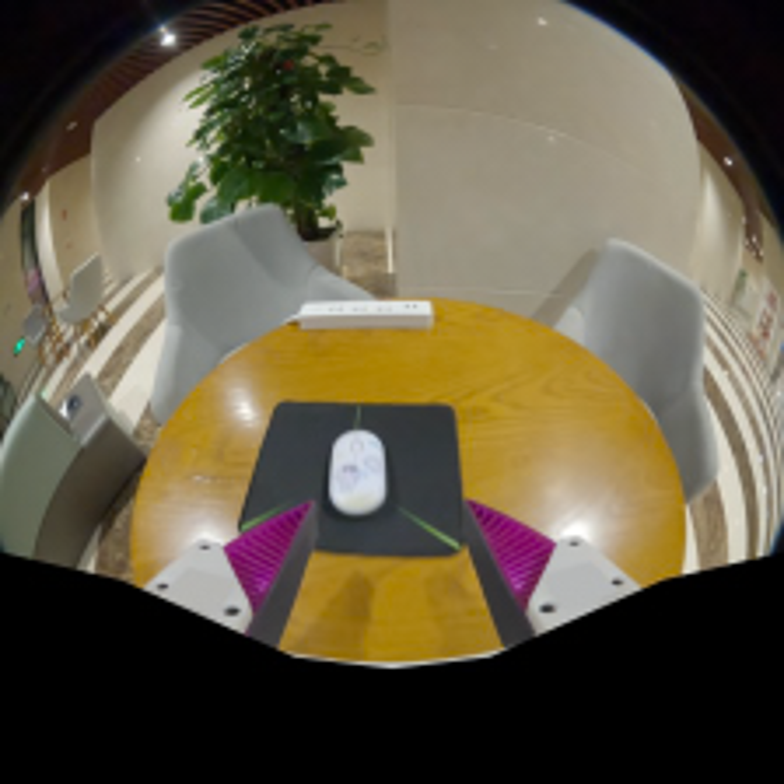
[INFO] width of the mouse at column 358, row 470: 5.6 centimeters
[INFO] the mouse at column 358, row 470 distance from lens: 31.6 centimeters
